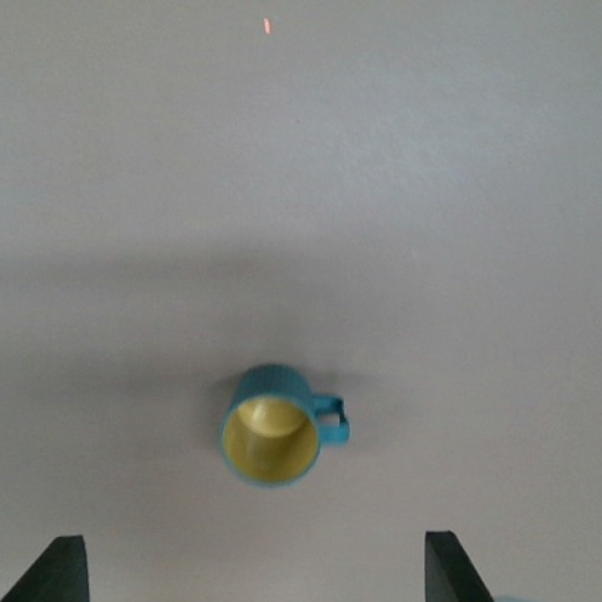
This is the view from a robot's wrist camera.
Along the gripper's pointing direction, how far is the fingertip plane from the handle, in centimeters? Answer: around 33.5 cm
the cup less than 20 cm from the end effector fingertips Answer: no
left or right for the handle Answer: right
